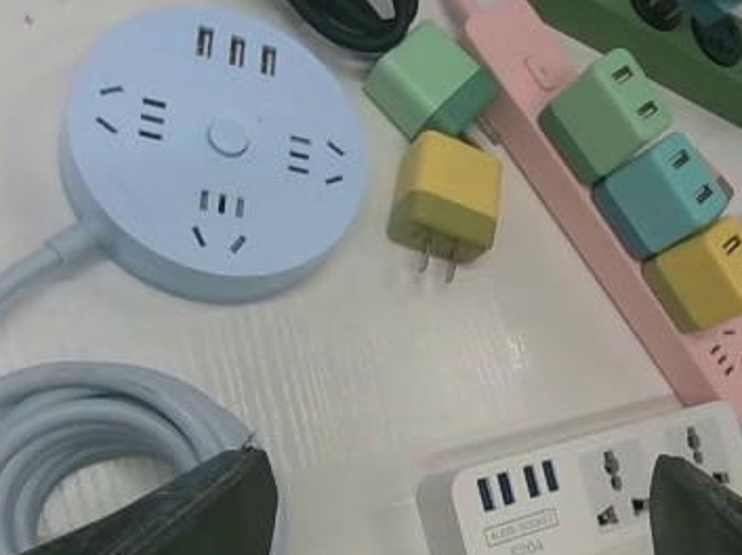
[request] If a box is put right beside the round blue socket at (213, 146) on its right-hand side in the picture, is it horizontally closer to the yellow plug at (713, 278) than the round blue socket at (213, 146) is?
[reply] yes
[request] Which side of the teal plug at (667, 194), left or right, should a spoon go if it must sit between the teal plug at (667, 194) and the round blue socket at (213, 146) in the picture?
[reply] left
[request] Of right or left, which half of the picture contains the white power strip at (507, 520)?
[reply] right
[request] If you crop this photo from the top edge downward, is the teal plug at (667, 194) the last of the two to be cut away, compared with the yellow plug at (713, 278)?
[reply] no
[request] If I put my fingers on the left side of the teal plug at (667, 194), from the camera's view, are they between the teal plug at (667, 194) and the white power strip at (507, 520)?
[reply] yes
